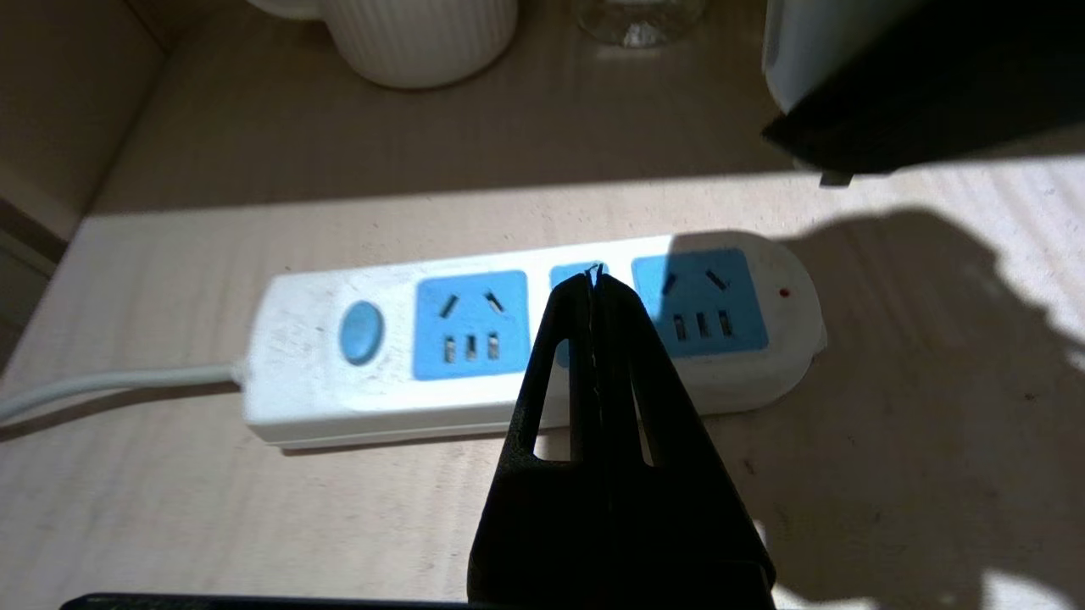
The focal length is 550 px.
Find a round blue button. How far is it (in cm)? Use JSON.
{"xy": [363, 323], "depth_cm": 15.8}
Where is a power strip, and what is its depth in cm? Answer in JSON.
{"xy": [390, 348], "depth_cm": 15.6}
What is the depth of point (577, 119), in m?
0.253
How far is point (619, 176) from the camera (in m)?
0.234
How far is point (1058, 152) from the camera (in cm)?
21.6
